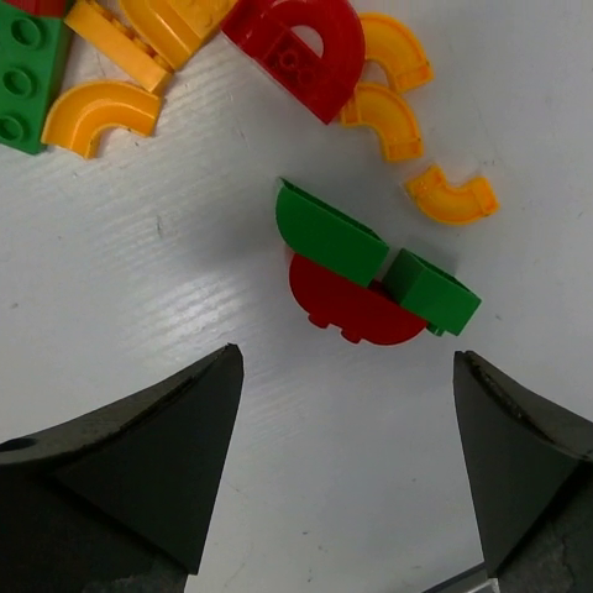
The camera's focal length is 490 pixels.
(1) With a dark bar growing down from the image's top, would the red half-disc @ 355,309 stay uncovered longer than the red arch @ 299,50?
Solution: Yes
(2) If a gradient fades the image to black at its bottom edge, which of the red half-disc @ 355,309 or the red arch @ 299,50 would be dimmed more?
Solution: The red half-disc
